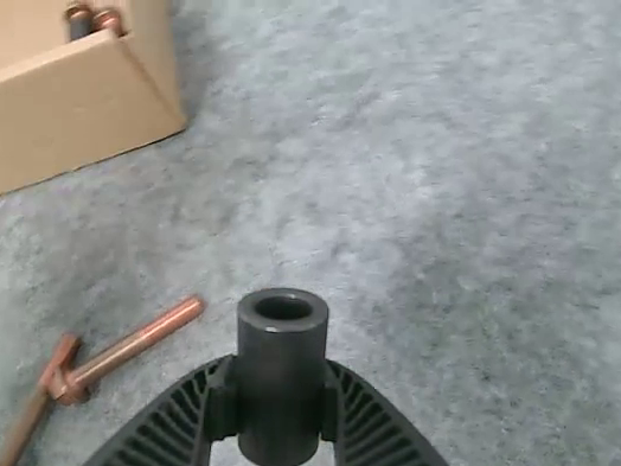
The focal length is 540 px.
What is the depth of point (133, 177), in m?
0.28
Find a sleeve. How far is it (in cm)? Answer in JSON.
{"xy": [281, 356], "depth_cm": 11.1}
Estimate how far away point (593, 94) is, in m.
0.23
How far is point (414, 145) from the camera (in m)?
0.25
